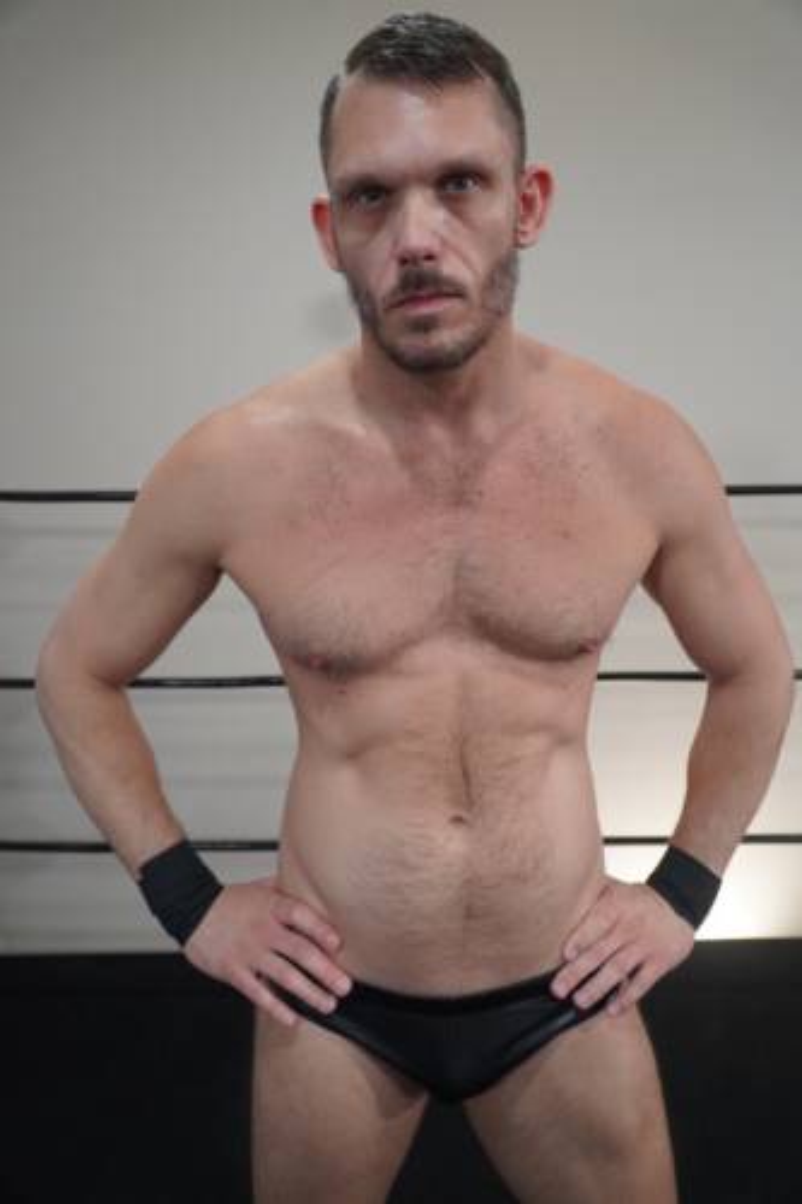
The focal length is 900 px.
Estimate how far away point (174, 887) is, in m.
0.880
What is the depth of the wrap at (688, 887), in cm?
94.4
